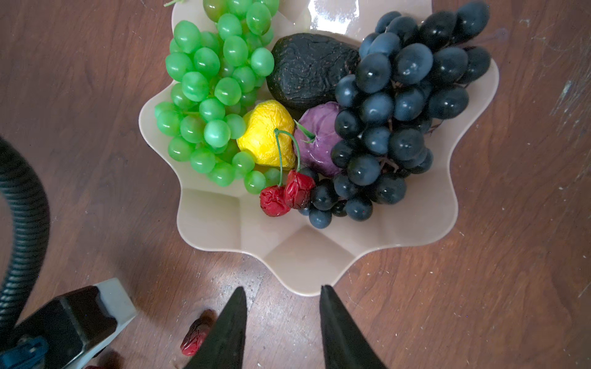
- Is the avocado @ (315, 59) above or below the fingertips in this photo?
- above
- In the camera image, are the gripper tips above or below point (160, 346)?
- above
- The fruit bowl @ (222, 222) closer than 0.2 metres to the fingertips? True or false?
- true
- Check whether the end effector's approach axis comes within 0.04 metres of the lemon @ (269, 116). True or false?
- false
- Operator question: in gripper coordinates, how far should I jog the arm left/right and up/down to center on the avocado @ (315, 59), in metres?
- right 0.026 metres, up 0.093 metres
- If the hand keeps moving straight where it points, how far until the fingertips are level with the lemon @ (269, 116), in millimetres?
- 109 millimetres
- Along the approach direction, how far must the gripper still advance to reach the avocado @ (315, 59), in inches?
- 4.7 inches
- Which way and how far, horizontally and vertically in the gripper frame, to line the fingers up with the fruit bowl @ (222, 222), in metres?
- left 0.050 metres, down 0.021 metres
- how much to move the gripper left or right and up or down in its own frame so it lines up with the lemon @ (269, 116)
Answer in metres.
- left 0.009 metres, up 0.055 metres
